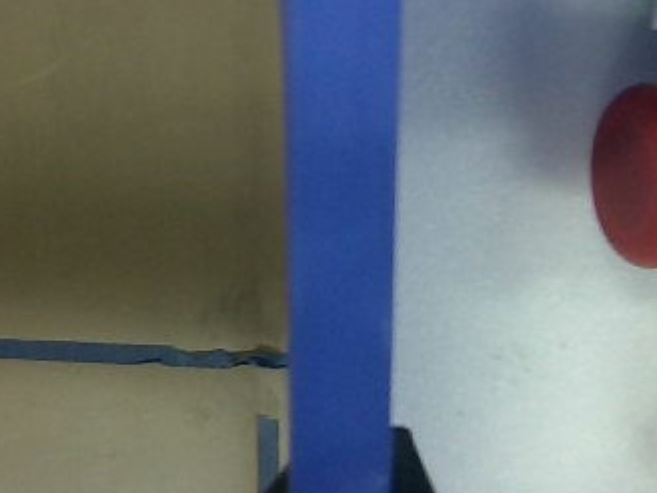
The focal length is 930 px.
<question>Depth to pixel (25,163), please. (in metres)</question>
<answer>0.395 metres</answer>
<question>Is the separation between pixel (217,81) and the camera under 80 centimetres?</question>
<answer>yep</answer>
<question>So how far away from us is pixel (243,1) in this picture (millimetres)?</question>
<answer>370 millimetres</answer>
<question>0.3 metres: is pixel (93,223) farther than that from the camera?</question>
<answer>yep</answer>
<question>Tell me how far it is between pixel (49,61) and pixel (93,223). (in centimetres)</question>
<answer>7.3 centimetres</answer>
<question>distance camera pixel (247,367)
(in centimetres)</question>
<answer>41.9 centimetres</answer>
